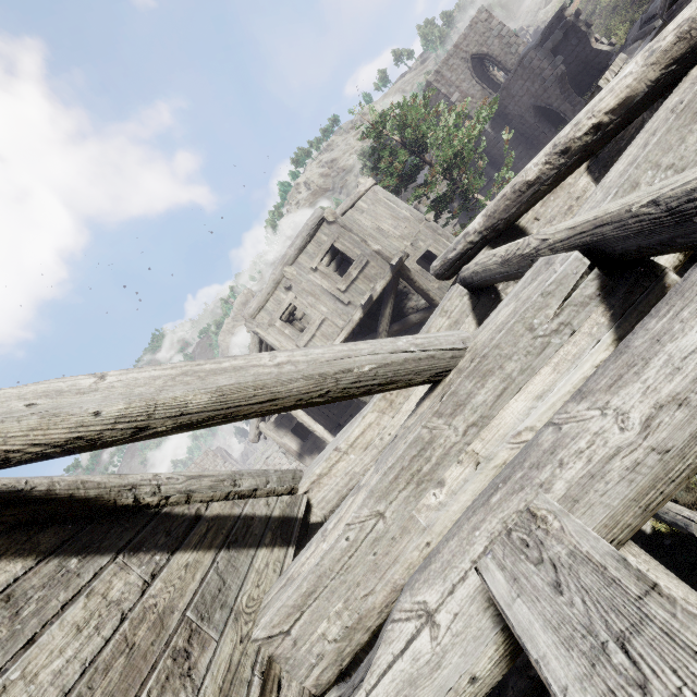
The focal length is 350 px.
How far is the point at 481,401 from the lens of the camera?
2740 mm

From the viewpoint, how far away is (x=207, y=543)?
3473mm

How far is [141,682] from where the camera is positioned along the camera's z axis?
224cm

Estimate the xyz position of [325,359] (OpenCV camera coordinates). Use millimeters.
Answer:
(-169, 83, 2521)

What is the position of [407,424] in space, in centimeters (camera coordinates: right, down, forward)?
(53, 67, 309)

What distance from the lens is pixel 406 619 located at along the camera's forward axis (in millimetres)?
1393

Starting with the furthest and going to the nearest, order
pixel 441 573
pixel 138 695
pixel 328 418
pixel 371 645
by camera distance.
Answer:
1. pixel 328 418
2. pixel 371 645
3. pixel 138 695
4. pixel 441 573

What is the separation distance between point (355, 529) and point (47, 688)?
1997mm

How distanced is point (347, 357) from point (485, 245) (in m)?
3.74

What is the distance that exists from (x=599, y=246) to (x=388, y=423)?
365 centimetres

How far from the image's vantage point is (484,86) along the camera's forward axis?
2420 cm

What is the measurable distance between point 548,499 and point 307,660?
2.86 m

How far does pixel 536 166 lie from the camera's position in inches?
164

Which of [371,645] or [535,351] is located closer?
[535,351]

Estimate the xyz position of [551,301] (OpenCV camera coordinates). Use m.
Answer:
(1.54, -0.36, 2.63)

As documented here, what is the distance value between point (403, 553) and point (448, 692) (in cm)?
160

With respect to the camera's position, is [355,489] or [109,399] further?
[355,489]

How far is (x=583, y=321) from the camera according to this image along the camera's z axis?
263cm

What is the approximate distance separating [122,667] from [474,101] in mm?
31125

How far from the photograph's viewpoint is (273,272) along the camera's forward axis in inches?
456

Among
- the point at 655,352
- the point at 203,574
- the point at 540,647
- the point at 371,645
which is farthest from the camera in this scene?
the point at 371,645

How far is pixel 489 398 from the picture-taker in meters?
2.74
